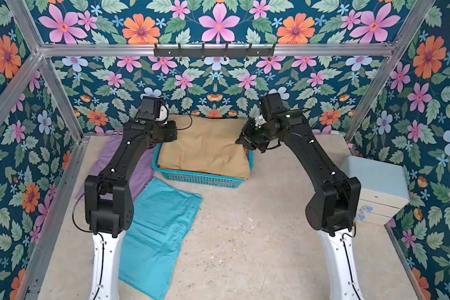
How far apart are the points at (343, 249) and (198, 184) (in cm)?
53.5
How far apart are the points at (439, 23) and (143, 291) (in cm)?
114.3
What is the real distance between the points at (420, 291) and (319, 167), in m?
0.60
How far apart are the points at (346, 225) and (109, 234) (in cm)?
53.5
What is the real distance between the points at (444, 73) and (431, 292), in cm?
63.9
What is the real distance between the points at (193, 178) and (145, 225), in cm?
23.2
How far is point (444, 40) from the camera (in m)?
0.79
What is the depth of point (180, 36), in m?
0.93
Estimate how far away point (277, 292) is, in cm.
82.8
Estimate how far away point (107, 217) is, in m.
0.62
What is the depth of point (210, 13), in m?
0.88
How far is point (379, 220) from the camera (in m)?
0.93
